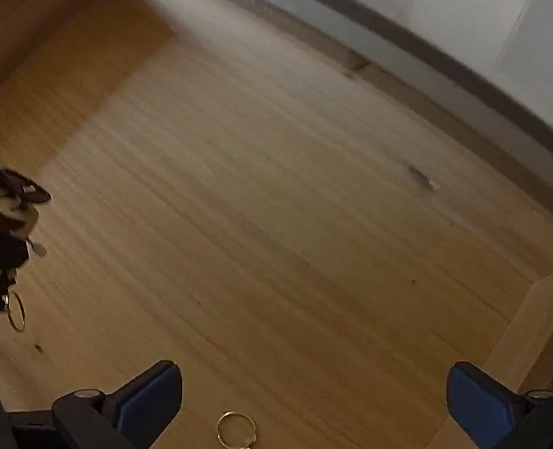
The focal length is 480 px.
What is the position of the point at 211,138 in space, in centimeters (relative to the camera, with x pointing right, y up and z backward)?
(-3.9, 5.1, -28.1)

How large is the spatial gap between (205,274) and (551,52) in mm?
197

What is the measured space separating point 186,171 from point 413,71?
17.5 centimetres

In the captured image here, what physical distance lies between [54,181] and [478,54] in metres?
0.24

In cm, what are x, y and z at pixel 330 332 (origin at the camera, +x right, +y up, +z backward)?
(2.8, -5.7, -24.9)

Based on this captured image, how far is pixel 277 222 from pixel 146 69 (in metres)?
0.14

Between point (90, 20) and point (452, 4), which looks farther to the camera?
point (90, 20)

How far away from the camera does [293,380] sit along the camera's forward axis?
0.787 ft

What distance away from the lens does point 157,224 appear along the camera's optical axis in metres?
0.26

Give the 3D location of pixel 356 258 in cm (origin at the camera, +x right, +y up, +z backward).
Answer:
(4.4, -1.9, -26.1)

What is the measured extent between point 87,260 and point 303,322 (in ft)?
0.41

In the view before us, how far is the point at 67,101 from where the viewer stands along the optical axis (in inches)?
11.37

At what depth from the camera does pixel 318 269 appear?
259 millimetres

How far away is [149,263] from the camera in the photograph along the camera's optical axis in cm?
25.7

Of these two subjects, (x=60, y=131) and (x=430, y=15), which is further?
(x=60, y=131)

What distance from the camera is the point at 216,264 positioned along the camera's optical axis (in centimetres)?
25.8

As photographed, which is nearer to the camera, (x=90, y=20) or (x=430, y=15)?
(x=430, y=15)

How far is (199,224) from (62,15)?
0.21 metres

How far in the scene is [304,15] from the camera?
12.9 centimetres

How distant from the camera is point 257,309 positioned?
25.1 centimetres

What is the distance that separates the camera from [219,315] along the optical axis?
250 mm
